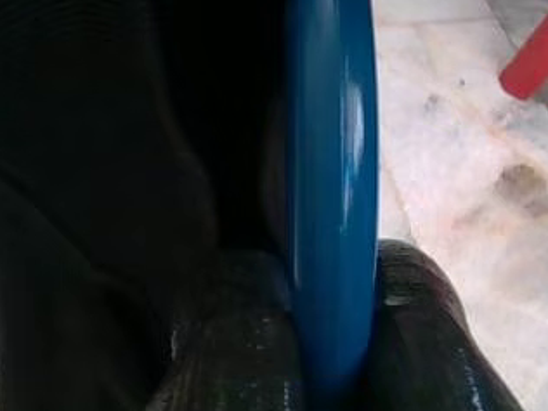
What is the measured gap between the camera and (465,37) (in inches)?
47.74

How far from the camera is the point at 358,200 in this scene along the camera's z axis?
7.2 centimetres

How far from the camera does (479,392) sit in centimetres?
6.1

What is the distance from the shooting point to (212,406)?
0.194ft

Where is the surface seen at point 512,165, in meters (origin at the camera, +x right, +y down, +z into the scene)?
(0.367, -0.059, 1.076)

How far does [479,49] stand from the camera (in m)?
1.203

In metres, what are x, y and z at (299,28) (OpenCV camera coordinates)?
(0.003, -0.020, 0.081)

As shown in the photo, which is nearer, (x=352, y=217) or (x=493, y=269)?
(x=352, y=217)

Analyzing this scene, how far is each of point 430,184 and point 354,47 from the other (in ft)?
3.209

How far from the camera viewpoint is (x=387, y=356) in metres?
0.068

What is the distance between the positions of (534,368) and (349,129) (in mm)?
911

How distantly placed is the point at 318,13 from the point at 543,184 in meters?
1.067

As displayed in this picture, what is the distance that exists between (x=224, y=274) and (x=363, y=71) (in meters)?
0.028

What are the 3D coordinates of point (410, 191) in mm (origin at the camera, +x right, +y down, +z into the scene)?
(198, -18, 1016)

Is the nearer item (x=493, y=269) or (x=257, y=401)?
(x=257, y=401)

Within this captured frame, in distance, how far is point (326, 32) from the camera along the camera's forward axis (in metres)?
0.079

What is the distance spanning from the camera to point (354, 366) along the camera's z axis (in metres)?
0.070

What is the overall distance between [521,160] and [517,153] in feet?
0.046

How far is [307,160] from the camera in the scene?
0.074 meters
